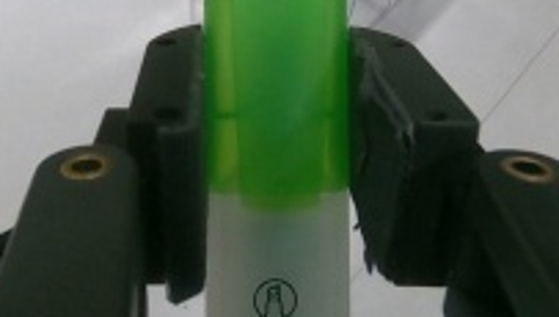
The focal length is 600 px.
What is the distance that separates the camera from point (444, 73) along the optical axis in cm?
29.3

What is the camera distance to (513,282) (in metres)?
0.07

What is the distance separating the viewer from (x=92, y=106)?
0.26m

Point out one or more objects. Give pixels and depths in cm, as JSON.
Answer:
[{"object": "highlighter", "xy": [276, 260], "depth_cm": 8.7}, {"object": "cap", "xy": [273, 64], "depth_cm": 9.0}]

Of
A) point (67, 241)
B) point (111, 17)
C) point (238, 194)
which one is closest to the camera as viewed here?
point (67, 241)

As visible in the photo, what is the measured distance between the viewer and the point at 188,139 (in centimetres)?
7.5

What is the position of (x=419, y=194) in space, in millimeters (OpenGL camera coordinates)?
(19, -5, -82)

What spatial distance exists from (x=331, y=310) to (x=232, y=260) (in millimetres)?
16

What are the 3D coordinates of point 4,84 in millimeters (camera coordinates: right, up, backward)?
(-126, 34, -263)

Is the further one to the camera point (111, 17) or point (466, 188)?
point (111, 17)

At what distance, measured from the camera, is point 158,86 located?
0.280 feet

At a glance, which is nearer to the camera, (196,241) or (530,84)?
(196,241)

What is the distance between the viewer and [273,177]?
8.8 centimetres

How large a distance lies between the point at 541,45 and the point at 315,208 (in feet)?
0.86

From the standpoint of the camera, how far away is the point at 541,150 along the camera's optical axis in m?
0.28

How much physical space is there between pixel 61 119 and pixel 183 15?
8.1 centimetres

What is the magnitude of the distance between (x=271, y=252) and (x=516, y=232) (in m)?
0.03

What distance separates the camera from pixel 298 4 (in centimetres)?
9.1
